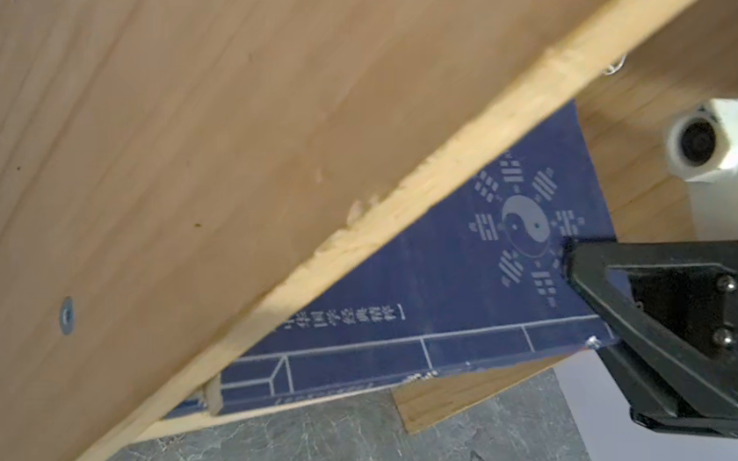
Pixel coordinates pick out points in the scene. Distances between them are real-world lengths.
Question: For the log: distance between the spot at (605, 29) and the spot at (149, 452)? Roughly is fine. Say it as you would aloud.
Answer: Thirty-eight centimetres.

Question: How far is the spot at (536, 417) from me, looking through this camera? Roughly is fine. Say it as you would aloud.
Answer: Seventy-three centimetres.

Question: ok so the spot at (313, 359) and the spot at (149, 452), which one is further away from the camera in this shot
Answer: The spot at (149, 452).

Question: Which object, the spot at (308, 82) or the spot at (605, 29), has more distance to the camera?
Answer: The spot at (308, 82).

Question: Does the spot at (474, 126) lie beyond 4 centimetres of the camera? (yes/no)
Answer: Yes.

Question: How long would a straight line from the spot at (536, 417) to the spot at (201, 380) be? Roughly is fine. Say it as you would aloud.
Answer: Sixty-six centimetres.

